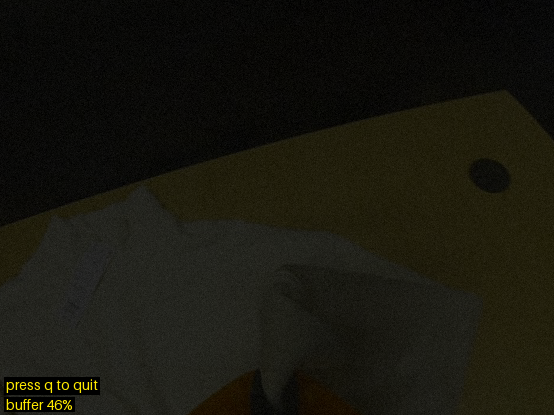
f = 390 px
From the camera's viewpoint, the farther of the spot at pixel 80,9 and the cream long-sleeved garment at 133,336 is the cream long-sleeved garment at 133,336.
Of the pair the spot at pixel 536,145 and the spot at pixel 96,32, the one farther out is the spot at pixel 536,145.
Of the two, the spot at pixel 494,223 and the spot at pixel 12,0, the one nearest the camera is the spot at pixel 12,0.
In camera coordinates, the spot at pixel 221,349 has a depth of 349 mm.
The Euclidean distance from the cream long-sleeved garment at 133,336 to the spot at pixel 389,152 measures 405 mm.
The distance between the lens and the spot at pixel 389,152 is 483 mm.
